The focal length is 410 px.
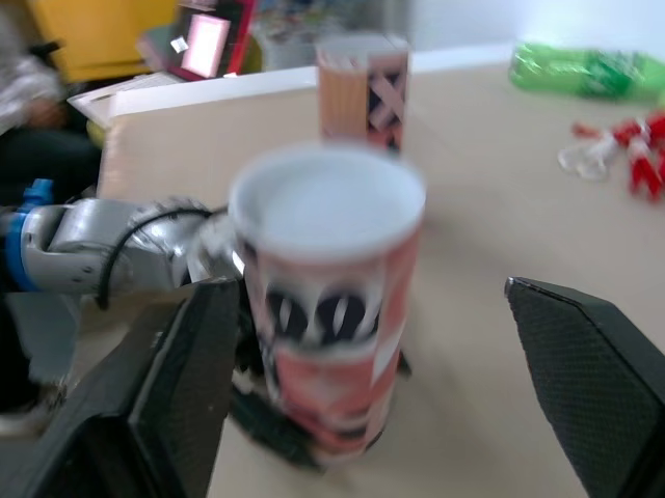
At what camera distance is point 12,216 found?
278 millimetres

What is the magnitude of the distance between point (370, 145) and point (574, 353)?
0.25m

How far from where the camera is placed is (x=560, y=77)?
60.0 centimetres

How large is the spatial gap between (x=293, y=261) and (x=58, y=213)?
25.2 centimetres

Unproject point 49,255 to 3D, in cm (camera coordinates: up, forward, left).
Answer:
(-0.4, 26.6, 19.1)

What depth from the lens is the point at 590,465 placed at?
0.07 metres

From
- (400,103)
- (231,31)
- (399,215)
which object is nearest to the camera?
(399,215)

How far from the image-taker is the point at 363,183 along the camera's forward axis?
5.71 inches

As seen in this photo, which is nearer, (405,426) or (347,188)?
(347,188)

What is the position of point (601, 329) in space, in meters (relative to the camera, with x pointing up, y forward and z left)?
(-0.014, 0.070, -0.046)

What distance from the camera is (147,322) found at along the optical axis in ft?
0.23

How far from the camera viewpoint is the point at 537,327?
90 mm

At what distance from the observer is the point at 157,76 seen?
86.1 cm

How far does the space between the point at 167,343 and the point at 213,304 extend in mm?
17

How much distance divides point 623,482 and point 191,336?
75mm

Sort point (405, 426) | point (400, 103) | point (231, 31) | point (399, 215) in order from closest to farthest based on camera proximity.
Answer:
point (399, 215), point (405, 426), point (400, 103), point (231, 31)

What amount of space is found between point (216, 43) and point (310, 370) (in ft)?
2.64

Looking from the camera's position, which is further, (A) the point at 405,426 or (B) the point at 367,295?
(A) the point at 405,426

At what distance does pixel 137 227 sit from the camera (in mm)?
251

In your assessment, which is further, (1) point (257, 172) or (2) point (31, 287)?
(2) point (31, 287)

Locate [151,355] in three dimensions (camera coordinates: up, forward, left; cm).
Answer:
(-1.7, 6.3, 2.9)

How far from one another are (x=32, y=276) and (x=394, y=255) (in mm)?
266

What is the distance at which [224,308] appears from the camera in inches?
3.60
